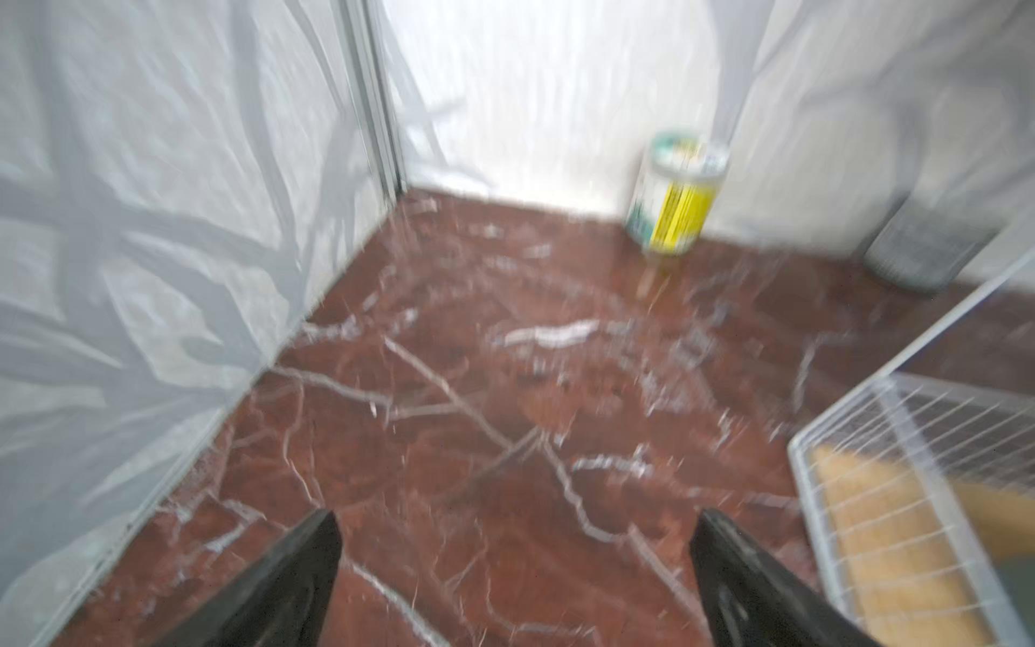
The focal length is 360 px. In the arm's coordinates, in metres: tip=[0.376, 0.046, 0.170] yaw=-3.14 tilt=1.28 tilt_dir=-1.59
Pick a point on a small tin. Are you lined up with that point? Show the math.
Small tin: at (674, 193)
Spot straight below the gripper: (497, 628)
Offset right in the picture ≈ 0.162 m
Offset up in the picture ≈ 0.309 m
Picture right, in the arm's axes = (cos(yaw), sin(yaw)) = (cos(-3.14), sin(-3.14)) = (-1.000, -0.002)
Picture up, in the arm's axes = (-sin(yaw), cos(yaw)) = (0.002, -1.000)
Move = offset right × picture right + offset up × picture up = 0.162 × (-1.000, -0.002) + 0.309 × (0.002, -1.000) = (-0.161, -0.309) m
Target = tip + move = (0.376, 0.046) + (-0.161, -0.309) = (0.215, -0.263) m
Distance to move = √((-0.161)² + (-0.309)²) = 0.348 m
Lined up (within 0.02 m)? 0.348 ≥ 0.02, so no
